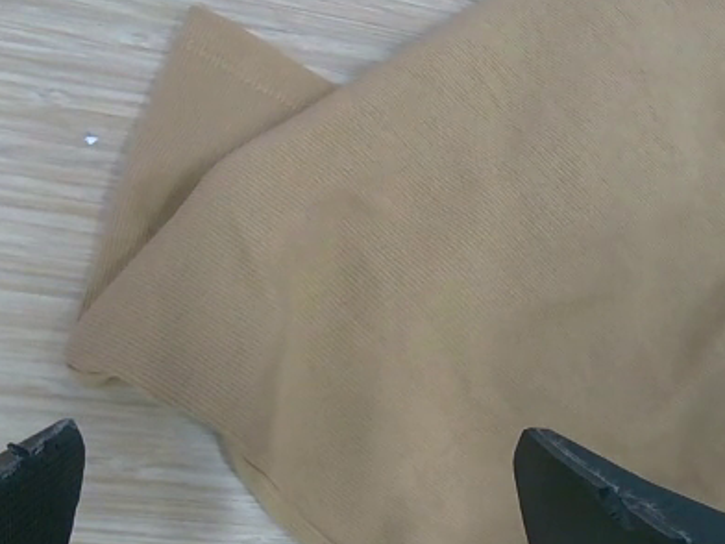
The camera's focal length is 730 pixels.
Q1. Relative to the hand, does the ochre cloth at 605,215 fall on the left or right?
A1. right

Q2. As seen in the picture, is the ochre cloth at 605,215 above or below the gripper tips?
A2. above

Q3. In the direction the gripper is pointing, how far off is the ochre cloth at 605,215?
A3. 5.7 inches

